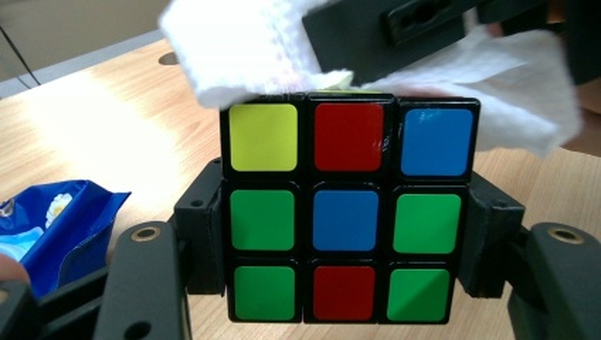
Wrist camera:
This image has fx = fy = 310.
Q: Say how far the wipe @ [241, 48] is from the colour puzzle cube @ [347, 208].
A: 5.4 centimeters
Q: Width of the colour puzzle cube @ [347, 208] please.
A: 6.1 centimeters
Q: If I'm looking through this camera, how far away is the wipe @ [241, 48]?
A: 8.7 centimeters
